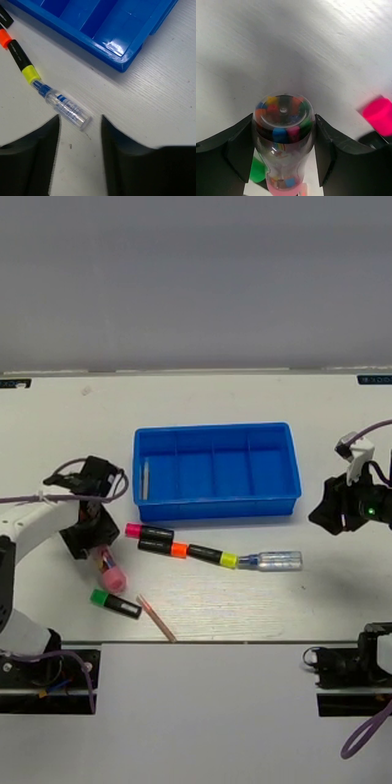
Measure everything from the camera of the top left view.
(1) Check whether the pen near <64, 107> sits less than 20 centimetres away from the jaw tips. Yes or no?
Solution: yes
